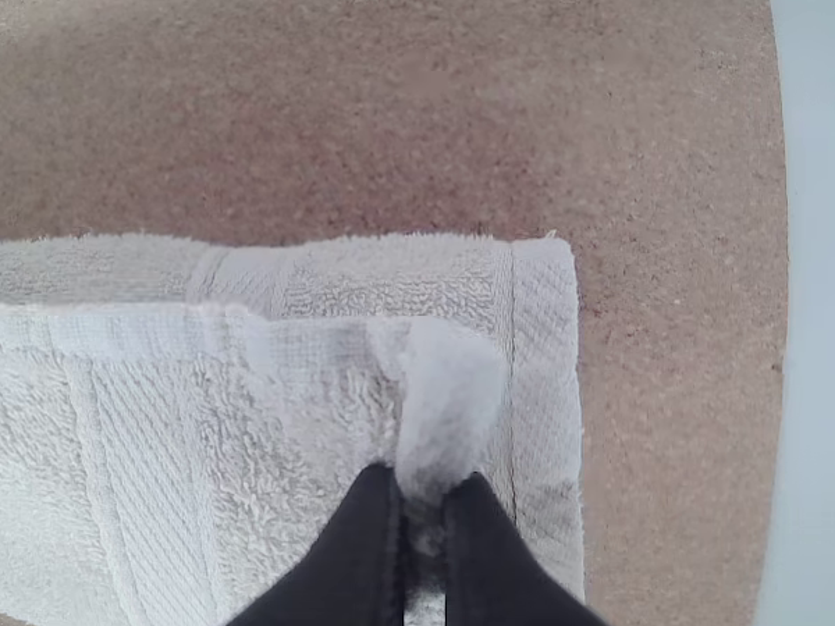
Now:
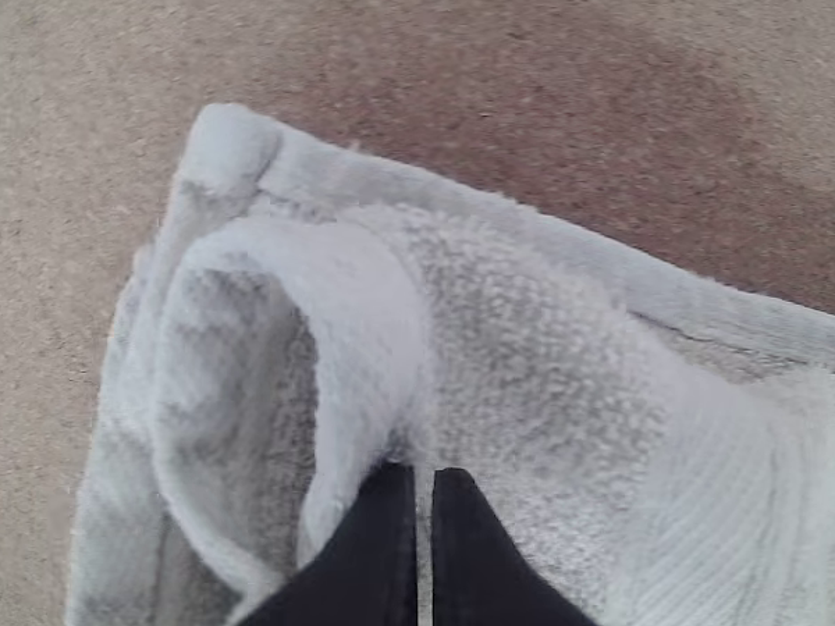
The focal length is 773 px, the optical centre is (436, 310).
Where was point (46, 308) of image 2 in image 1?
out of view
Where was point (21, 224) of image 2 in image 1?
out of view
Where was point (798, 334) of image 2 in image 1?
out of view
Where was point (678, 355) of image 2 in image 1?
out of view
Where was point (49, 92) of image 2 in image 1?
out of view
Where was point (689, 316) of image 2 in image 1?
out of view
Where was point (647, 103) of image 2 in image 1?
out of view
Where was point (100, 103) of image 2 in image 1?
out of view
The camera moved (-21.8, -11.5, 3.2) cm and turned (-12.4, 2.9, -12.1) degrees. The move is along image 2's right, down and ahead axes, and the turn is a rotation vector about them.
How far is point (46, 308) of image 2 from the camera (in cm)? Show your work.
In image 1: out of view, so can't triangulate
Depth ≈ 14.1 cm
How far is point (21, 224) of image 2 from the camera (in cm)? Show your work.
In image 1: out of view, so can't triangulate
Depth ≈ 13.8 cm
